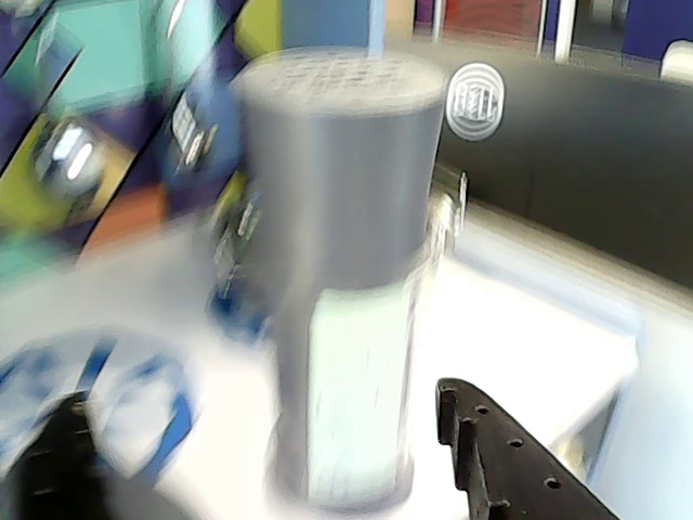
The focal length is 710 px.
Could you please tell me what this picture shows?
It shows a blurry close-up of a grey cylindrical container with a perforated-looking top and a pale label, standing on a white surface near dark gripper fingers.

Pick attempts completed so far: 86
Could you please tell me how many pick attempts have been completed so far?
86 pick attempts

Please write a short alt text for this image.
A grey cylinder with a pale label stands on a white surface in front of a robot gripper.

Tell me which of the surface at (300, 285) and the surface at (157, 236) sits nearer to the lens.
the surface at (300, 285)

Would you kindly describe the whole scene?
A grey cylindrical container with a pale panel on its side stands on a white surface, with dark gripper fingers at the lower edges of the view. A blue and white round design is on the left, and a dark panel with a round silver emblem is on the right. The background has patches of teal, yellow, orange and purple, and much of the picture is blurred by motion.

